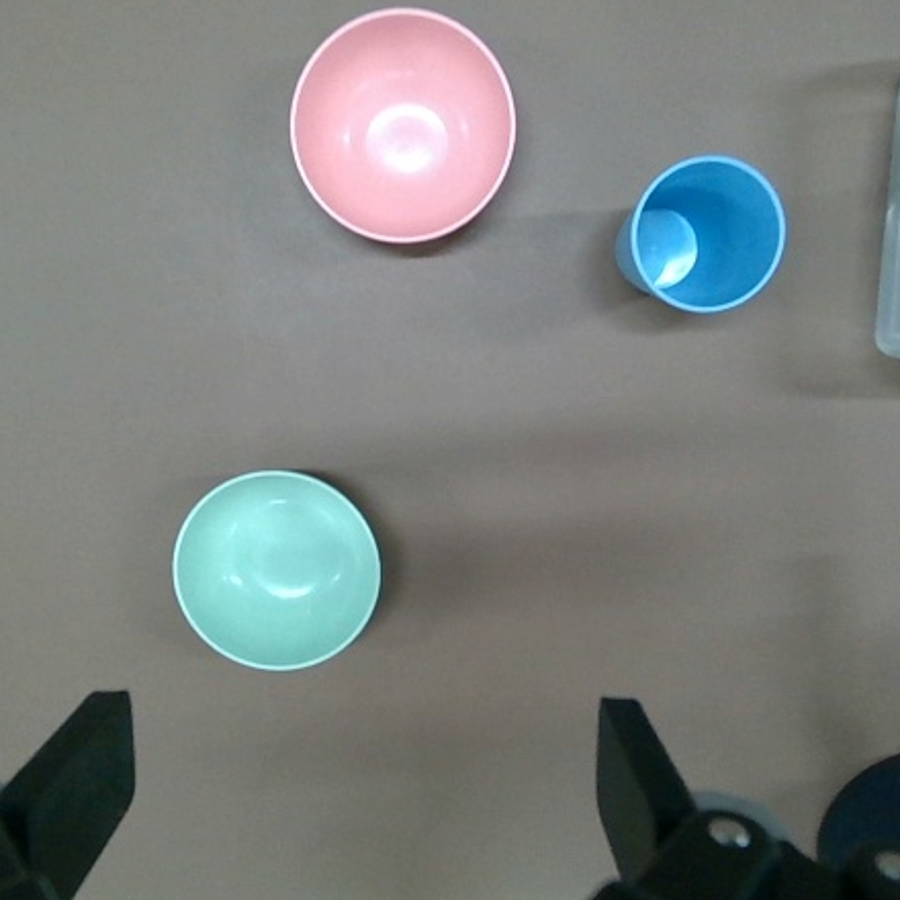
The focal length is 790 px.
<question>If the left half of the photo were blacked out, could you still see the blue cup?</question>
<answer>yes</answer>
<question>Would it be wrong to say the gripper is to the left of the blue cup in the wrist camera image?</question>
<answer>no</answer>
